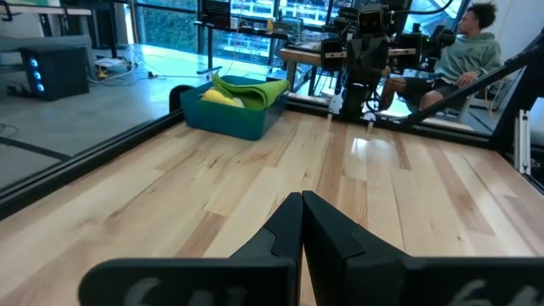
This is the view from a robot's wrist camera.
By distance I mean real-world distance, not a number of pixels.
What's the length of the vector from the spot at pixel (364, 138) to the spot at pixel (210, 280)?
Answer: ~0.653 m.
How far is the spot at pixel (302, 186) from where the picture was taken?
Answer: ~0.435 m.
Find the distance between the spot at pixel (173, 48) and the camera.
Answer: ~4.690 m.
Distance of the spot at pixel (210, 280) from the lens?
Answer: ~0.036 m.
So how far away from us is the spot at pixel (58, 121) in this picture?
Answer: ~2.488 m.
